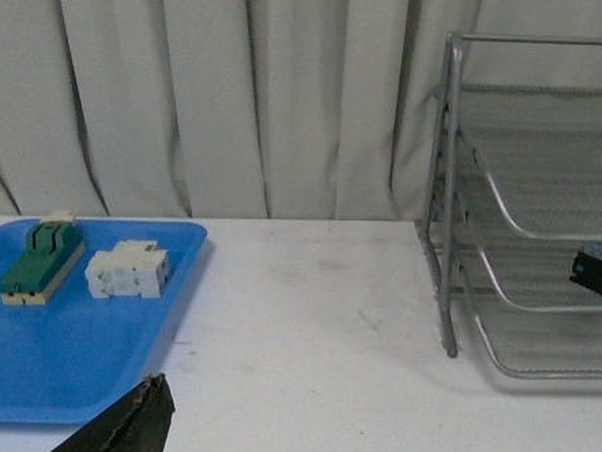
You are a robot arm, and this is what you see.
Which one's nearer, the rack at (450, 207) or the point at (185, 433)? The point at (185, 433)
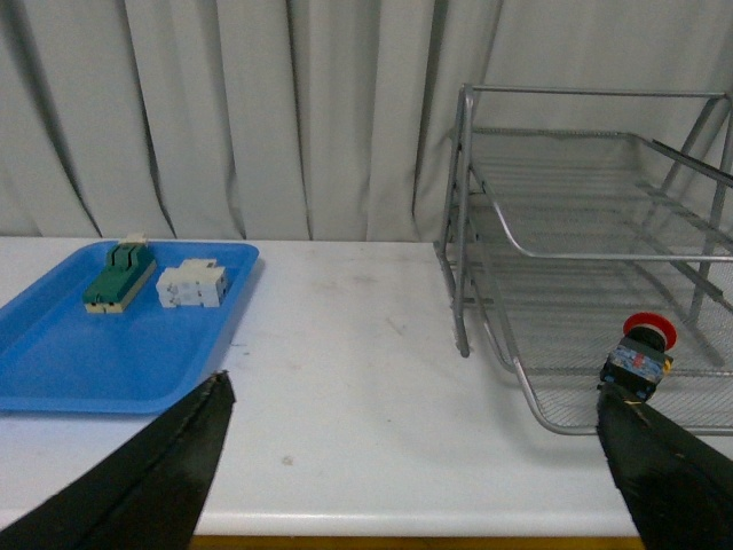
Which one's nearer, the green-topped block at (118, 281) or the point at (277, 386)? The point at (277, 386)
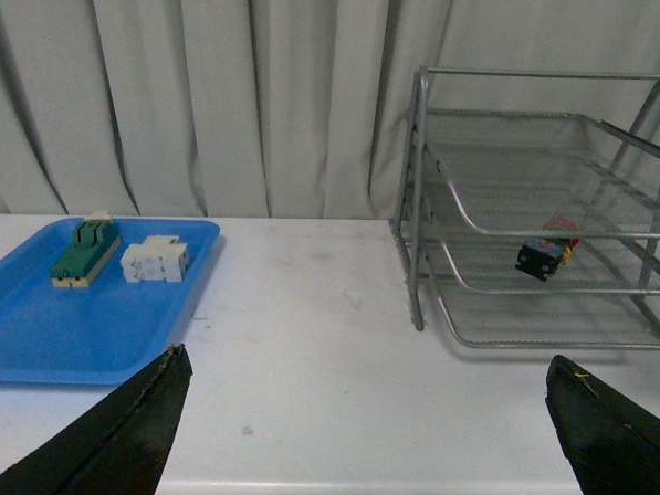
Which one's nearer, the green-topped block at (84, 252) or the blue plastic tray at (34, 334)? The blue plastic tray
